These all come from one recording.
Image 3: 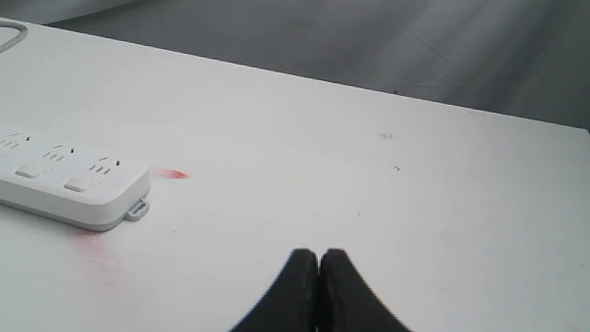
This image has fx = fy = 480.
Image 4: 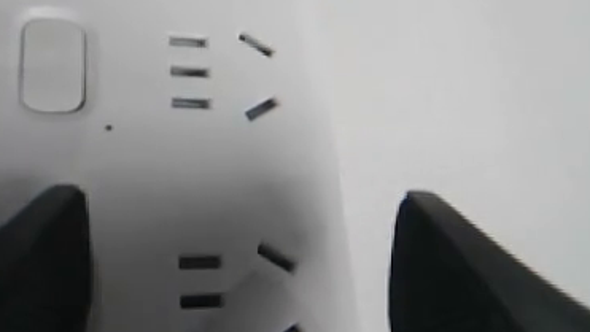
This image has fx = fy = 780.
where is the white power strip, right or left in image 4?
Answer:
Left
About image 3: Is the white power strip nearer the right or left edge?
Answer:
Left
